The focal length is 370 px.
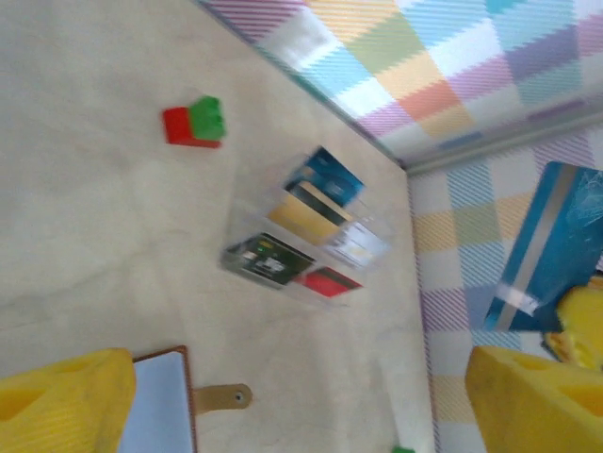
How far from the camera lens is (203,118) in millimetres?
341

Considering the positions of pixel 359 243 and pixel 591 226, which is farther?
pixel 359 243

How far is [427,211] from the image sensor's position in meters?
0.871

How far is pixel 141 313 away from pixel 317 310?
9.54 inches

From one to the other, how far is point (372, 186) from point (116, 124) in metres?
0.488

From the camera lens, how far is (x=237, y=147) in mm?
426

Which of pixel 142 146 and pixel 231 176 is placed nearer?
pixel 142 146

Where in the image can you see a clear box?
(306, 231)

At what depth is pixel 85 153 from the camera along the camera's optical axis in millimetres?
287

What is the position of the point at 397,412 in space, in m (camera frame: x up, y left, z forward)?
(-0.301, -0.164, 0.598)

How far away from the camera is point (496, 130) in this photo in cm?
77.1

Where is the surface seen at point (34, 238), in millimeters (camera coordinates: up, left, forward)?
(-7, 178, 249)

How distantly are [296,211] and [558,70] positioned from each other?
1.780ft

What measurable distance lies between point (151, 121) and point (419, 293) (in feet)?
2.069

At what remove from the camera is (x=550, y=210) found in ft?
0.551

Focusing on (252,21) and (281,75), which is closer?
(252,21)

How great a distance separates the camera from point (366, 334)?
570mm

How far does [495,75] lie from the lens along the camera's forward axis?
1.986ft
